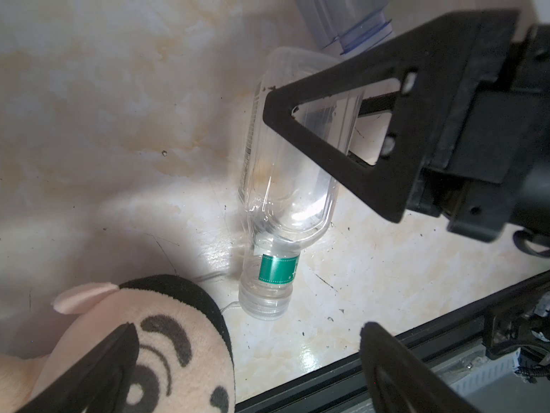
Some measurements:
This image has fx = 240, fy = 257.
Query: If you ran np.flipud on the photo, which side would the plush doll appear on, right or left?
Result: Left
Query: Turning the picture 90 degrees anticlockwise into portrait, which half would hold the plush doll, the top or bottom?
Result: Bottom
